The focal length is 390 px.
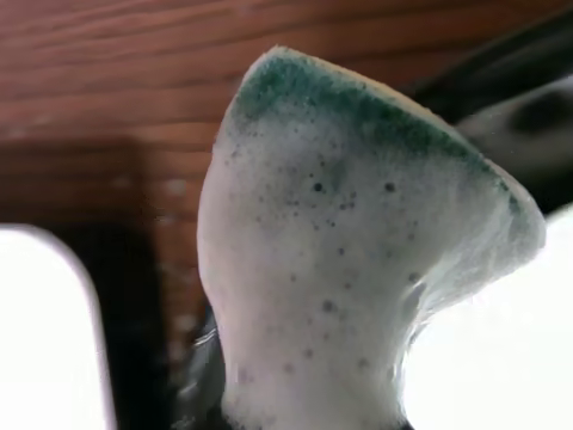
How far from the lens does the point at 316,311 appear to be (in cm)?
7.9

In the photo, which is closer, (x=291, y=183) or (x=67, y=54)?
(x=291, y=183)

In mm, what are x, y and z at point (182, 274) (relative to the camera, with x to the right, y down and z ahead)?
(-41, 23, 156)

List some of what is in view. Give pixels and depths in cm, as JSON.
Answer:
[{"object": "sponge", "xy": [336, 239], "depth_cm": 7.9}]

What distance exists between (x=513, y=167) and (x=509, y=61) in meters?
0.03

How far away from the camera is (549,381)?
11.6cm

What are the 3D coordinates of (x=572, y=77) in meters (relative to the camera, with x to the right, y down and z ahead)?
(0.079, -0.038, 0.102)

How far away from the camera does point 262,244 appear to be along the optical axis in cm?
8.2

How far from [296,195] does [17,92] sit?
14.8cm

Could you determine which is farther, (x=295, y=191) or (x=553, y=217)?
(x=553, y=217)

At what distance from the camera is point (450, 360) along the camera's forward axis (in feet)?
0.40

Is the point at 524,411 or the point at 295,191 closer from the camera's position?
the point at 295,191

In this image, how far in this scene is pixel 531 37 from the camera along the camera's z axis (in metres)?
0.10

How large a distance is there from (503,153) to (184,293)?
0.12 metres

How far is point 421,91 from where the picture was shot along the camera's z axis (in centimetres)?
11.2

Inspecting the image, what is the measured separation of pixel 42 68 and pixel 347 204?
14.6 cm

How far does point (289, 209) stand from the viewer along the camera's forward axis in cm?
7.9

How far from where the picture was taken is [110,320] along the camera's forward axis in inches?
6.63
